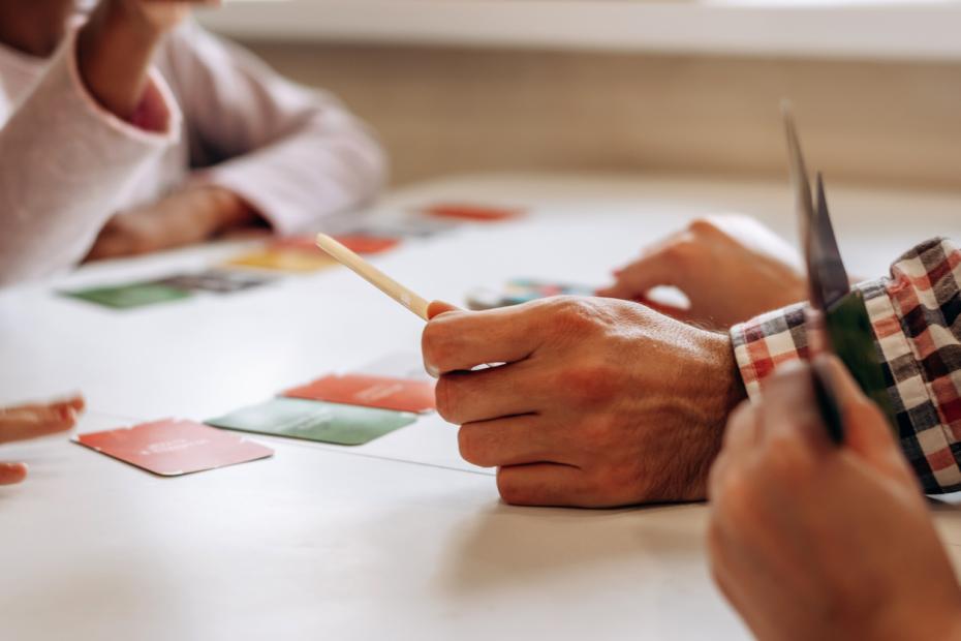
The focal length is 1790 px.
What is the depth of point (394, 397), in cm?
84.8
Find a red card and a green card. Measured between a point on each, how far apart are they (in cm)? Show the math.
Red card: pixel (176, 446), depth ≈ 78.3 cm
Green card: pixel (315, 421), depth ≈ 81.3 cm
Gap across the image ≈ 5.9 cm
Depth gap = 81.3 - 78.3 = 3.0 cm
Total distance = sqrt(gap across the image^2 + depth gap^2) = sqrt(5.9^2 + 3.0^2) = 6.6 cm
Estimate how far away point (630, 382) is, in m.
0.704
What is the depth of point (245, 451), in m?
0.775
